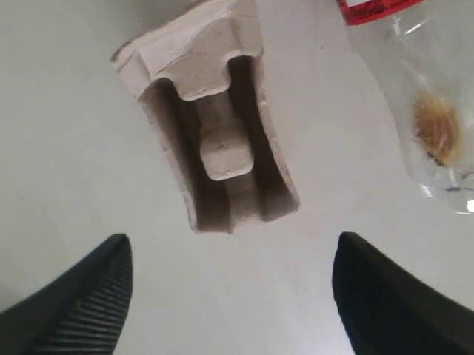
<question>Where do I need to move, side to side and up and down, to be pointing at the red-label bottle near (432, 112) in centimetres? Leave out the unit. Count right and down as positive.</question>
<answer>(+12.7, -2.0)</answer>
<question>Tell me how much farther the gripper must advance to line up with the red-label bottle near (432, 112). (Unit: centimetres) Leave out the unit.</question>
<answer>12.8</answer>
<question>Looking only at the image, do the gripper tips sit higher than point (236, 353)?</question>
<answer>yes</answer>
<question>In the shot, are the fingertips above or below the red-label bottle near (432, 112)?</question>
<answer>below</answer>
